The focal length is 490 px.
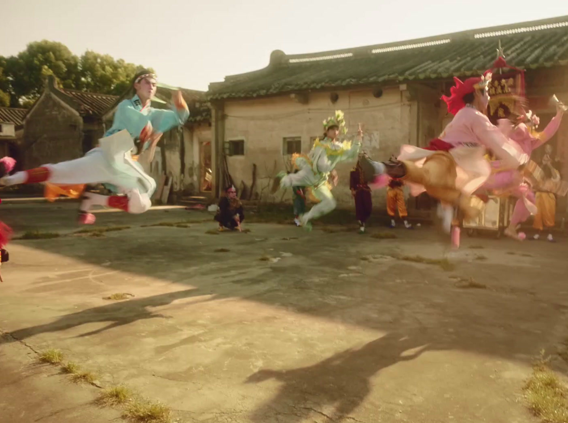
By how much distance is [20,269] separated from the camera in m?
7.77

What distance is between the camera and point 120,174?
2.07m

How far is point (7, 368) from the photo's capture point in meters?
4.12

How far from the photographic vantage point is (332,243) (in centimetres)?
1102

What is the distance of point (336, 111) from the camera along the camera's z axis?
3.73 m

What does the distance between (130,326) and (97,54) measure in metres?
3.77

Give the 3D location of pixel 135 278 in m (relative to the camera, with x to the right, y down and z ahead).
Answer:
(-2.27, 1.03, 7.54)

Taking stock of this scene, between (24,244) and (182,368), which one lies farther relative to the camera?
(24,244)

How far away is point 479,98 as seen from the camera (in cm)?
270

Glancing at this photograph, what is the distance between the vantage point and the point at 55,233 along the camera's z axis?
11.4 meters

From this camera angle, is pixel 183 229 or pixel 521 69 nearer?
pixel 521 69

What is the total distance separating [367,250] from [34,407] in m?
7.48

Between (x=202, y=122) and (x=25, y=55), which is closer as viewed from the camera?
(x=25, y=55)

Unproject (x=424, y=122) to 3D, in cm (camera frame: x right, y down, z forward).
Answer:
(263, -168, 926)

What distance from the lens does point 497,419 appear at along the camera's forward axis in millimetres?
3483

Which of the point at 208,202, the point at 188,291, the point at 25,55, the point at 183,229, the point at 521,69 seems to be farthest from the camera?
the point at 183,229

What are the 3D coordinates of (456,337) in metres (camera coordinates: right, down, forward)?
(1.77, 1.30, 5.07)

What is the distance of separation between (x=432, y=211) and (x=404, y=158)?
1308mm

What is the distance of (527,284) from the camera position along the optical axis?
735 centimetres

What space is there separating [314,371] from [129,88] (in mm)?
3036

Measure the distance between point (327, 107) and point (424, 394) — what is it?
3937 millimetres

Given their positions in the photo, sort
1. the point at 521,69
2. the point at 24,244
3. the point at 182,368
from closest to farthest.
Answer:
the point at 521,69 < the point at 182,368 < the point at 24,244

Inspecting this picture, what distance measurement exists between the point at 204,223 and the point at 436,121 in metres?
6.58
